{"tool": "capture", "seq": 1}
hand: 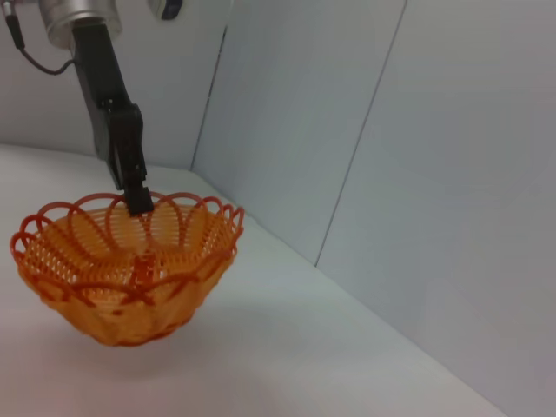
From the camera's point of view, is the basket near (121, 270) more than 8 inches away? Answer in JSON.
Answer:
{"estimate": true}
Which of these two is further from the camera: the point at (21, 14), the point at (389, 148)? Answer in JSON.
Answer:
{"estimate": "point at (21, 14)"}
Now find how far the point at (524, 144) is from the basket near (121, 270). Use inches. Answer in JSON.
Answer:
{"estimate_in": 13.7}
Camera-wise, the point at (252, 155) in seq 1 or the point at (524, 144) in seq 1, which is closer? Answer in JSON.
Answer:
{"estimate": "point at (524, 144) in seq 1"}
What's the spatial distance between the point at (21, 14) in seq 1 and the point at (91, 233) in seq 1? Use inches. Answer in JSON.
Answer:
{"estimate_in": 18.5}
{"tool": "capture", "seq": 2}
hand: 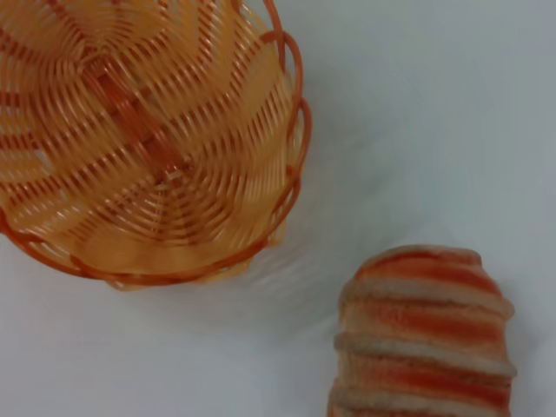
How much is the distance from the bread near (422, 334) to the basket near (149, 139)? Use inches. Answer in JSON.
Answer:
{"estimate_in": 5.4}
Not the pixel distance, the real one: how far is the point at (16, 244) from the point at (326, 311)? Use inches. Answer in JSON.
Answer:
{"estimate_in": 4.6}
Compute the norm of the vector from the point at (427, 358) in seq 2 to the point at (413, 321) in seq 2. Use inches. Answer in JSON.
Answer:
{"estimate_in": 0.5}
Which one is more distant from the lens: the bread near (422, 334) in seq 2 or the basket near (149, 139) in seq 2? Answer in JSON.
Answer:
{"estimate": "basket"}
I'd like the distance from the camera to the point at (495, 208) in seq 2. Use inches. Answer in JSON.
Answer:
{"estimate_in": 8.9}
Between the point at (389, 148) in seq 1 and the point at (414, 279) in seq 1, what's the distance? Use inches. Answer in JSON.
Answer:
{"estimate_in": 5.6}
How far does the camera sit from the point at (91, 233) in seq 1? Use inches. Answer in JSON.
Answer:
{"estimate_in": 16.1}
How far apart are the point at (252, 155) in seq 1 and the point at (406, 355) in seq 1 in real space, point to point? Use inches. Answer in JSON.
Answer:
{"estimate_in": 15.5}
